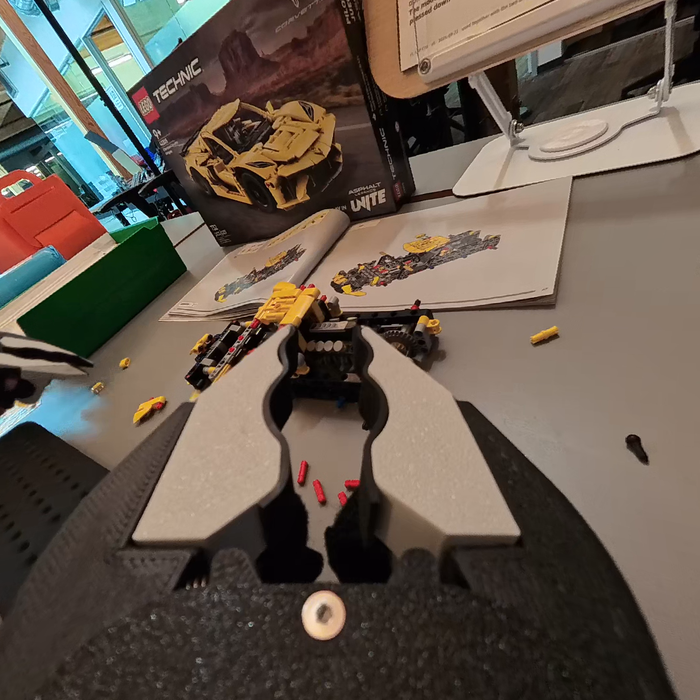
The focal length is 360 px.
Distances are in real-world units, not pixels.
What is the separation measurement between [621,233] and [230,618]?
0.349 metres

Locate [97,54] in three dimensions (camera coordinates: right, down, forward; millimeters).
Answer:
(-3512, -4061, 4974)

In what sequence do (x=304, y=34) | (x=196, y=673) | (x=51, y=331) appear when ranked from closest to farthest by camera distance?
(x=196, y=673) < (x=304, y=34) < (x=51, y=331)

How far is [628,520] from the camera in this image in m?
0.154

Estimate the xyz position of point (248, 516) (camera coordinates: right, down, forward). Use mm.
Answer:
(-19, 31, 65)

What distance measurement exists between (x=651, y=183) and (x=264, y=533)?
1.320 ft

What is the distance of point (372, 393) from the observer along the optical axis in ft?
0.335

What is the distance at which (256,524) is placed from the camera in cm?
6.6

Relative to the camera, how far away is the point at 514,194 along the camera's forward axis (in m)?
0.391

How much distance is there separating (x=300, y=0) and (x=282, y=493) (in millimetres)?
485

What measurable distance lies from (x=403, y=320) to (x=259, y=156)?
1.271 ft

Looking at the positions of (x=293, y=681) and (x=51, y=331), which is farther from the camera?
(x=51, y=331)

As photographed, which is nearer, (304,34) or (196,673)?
(196,673)

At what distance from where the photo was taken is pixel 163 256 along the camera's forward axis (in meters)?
0.644

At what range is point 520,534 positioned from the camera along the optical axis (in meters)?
0.064

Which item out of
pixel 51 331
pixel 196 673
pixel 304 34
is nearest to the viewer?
pixel 196 673

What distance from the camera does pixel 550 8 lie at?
289 mm

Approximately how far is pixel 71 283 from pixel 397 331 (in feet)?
1.749

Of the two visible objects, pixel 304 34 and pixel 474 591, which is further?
pixel 304 34

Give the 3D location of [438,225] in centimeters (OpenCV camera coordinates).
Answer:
(9.4, -13.6, 40.8)

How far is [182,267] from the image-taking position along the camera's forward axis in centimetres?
68.0

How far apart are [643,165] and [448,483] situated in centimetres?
40.8

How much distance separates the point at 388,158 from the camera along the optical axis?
1.498 feet
